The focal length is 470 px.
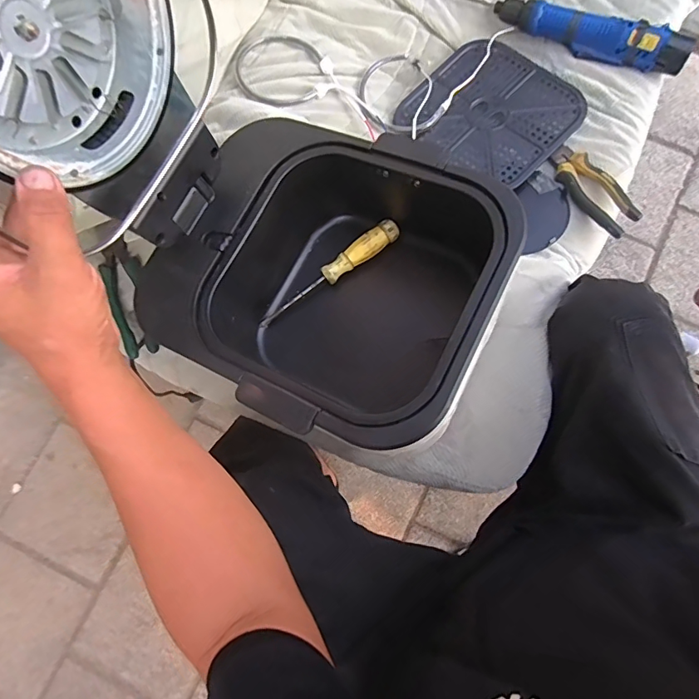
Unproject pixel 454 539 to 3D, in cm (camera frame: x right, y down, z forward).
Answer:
(20.7, 37.6, 92.1)

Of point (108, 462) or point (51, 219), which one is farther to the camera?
point (108, 462)

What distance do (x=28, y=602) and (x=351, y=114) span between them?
3.520 feet

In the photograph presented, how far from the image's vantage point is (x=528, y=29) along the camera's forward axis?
67.5cm

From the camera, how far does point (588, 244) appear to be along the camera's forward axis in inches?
25.17

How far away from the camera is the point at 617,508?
1.578 ft

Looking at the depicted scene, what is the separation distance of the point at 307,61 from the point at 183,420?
27.00 inches

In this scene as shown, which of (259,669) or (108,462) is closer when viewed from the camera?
(259,669)

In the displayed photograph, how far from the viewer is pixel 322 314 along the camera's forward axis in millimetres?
564

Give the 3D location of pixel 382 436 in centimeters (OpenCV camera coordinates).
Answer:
(2.8, 7.3, 38.8)

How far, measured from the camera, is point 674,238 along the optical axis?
100.1 cm

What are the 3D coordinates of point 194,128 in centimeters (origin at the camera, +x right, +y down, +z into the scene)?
(-14.1, -20.0, 42.2)

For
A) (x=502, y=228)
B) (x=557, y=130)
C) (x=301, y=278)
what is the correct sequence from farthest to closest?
(x=557, y=130), (x=301, y=278), (x=502, y=228)

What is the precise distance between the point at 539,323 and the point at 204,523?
0.421m

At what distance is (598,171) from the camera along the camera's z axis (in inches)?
24.40

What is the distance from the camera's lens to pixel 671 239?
39.49 inches

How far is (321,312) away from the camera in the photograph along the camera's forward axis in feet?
1.850

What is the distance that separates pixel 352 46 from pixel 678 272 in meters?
0.805

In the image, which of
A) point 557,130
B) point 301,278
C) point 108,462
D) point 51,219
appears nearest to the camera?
point 51,219

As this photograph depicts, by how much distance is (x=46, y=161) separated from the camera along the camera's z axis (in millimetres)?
329

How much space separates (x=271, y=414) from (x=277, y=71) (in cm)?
50.7

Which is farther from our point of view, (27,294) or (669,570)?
(669,570)

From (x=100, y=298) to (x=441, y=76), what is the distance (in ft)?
1.992
